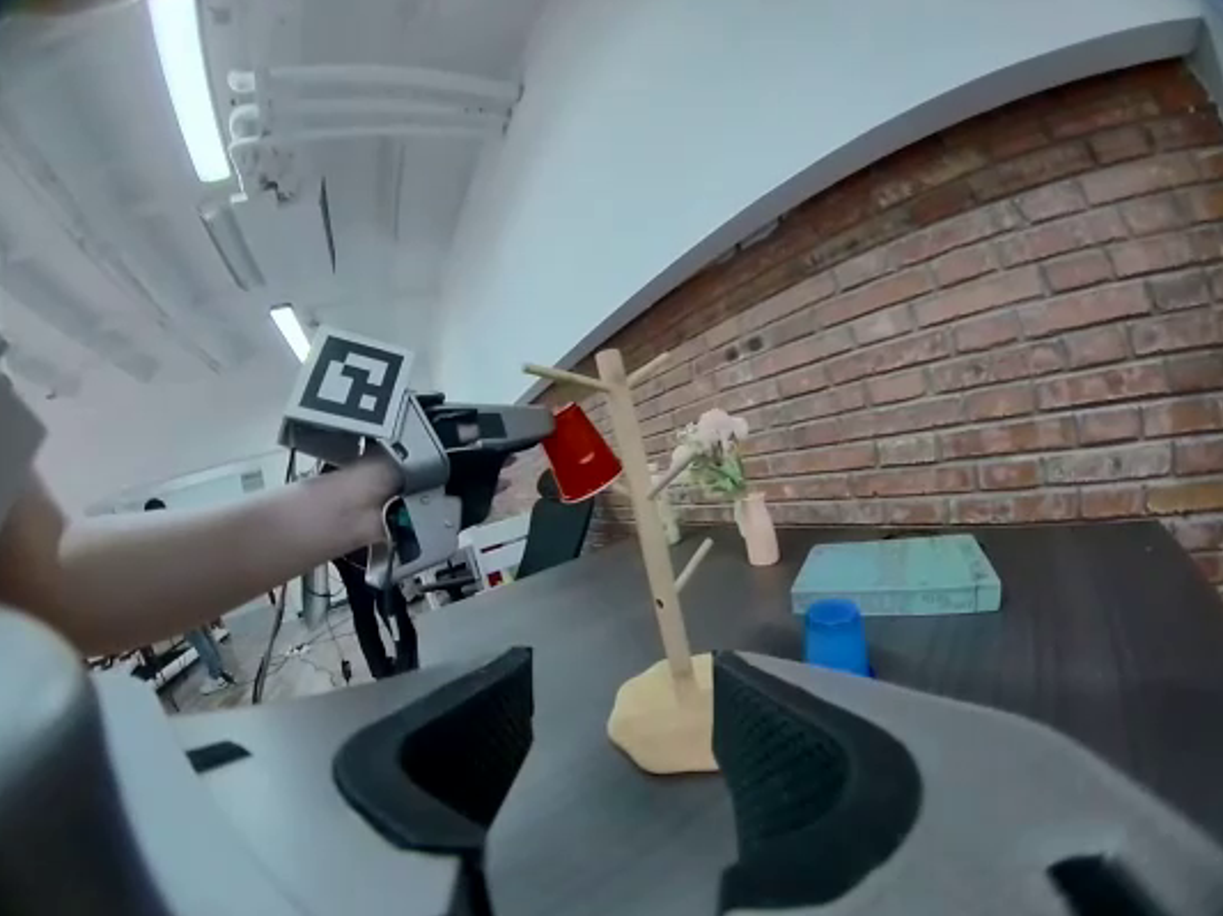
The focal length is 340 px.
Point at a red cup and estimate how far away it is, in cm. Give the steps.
Pixel: (581, 453)
Edges: (551, 470), (599, 436)
Apparent span = sqrt((599 - 551)^2 + (470 - 436)^2) = 59 px
Real span: about 5.4 cm
Distance from the camera = focal length * real span / apparent span = 340 * 5.4 / 59 = 31.1 cm
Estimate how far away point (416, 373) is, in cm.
445.2
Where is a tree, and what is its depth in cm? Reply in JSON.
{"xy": [657, 595], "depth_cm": 28.6}
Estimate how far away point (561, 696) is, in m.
0.363
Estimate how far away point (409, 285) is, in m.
2.927
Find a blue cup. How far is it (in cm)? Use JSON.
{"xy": [836, 637], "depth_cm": 24.8}
